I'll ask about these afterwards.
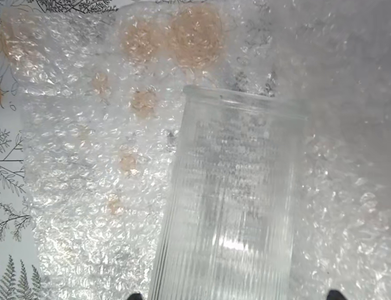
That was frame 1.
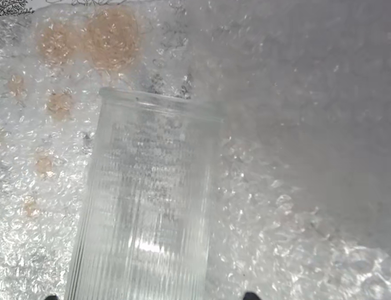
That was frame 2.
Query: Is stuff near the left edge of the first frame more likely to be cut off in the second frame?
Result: yes
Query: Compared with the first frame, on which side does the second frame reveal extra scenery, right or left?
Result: right
